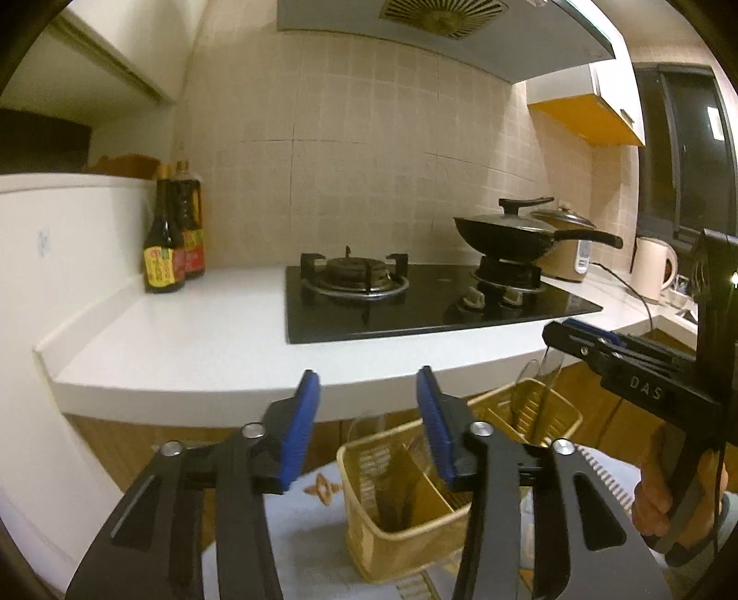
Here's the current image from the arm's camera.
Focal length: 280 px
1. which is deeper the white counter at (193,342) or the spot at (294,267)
The spot at (294,267)
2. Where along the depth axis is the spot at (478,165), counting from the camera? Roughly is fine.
84 cm
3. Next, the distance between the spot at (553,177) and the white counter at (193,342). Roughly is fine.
135 cm
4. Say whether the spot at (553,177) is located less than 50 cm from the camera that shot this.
Nope
